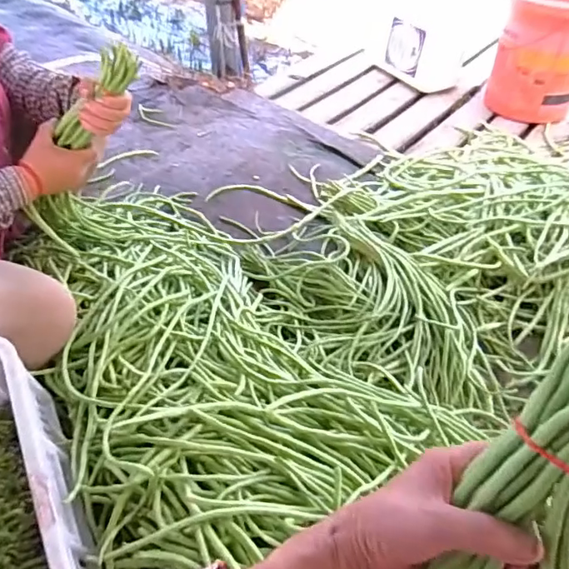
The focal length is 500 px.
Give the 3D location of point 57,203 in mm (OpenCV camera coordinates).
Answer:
(-390, -139, 846)

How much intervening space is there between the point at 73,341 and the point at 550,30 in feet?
4.797

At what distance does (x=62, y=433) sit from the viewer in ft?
2.188

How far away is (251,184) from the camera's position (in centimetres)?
126.8

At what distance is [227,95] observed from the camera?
1629 mm

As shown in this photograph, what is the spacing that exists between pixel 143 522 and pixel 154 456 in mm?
70

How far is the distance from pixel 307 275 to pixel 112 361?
1.410ft

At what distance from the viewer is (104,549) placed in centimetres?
52.8

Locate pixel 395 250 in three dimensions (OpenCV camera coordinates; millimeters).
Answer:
(216, -67, 995)

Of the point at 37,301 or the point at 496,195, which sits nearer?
the point at 37,301

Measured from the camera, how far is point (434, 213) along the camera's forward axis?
42.90 inches

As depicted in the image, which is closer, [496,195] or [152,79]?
[496,195]

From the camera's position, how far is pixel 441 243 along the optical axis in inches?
40.57

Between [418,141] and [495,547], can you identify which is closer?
[495,547]

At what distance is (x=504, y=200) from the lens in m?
1.069

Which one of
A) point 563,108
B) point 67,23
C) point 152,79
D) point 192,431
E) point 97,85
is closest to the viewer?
point 192,431

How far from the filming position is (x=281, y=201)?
1.226 metres

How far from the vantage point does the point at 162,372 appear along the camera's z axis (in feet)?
2.336

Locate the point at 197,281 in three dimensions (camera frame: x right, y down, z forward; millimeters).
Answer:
(-157, -6, 891)

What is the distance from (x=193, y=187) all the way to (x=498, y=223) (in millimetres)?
717

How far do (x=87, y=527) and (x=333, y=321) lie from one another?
0.535m

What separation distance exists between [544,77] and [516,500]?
1.536 m

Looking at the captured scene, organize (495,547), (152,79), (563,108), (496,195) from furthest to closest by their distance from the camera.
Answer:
(152,79) > (563,108) > (496,195) > (495,547)
